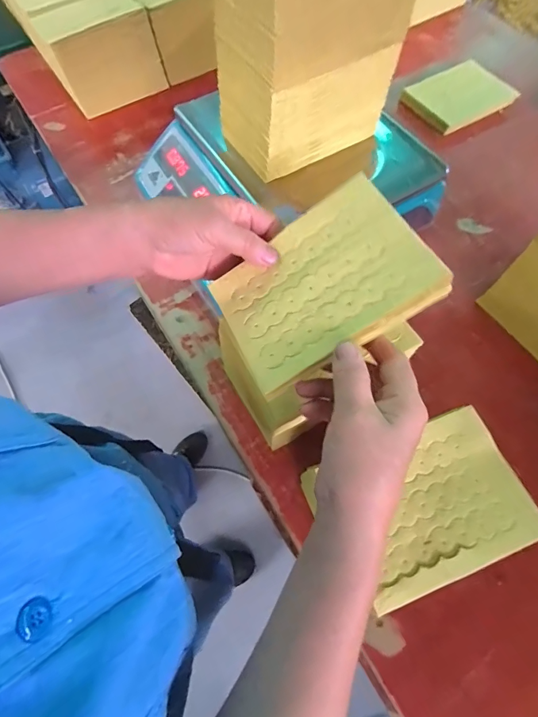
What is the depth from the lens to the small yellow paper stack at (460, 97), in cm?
65.2
